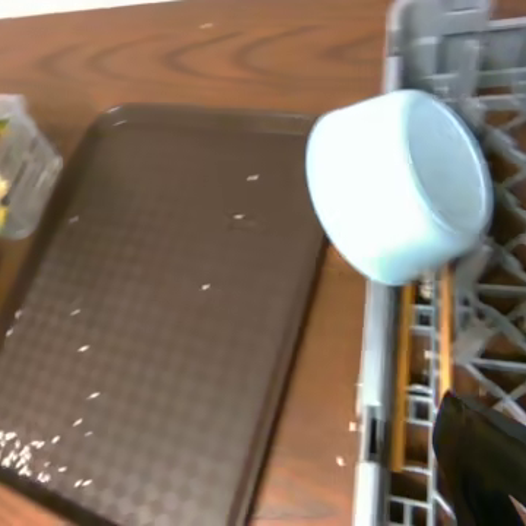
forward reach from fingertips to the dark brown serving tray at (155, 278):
33.3cm
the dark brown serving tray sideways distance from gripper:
left 3.9cm
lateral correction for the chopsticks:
right
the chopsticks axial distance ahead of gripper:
19.9cm
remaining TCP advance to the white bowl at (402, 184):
16.5cm
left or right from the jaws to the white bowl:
right
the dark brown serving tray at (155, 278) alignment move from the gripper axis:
left 3.9cm and down 13.3cm
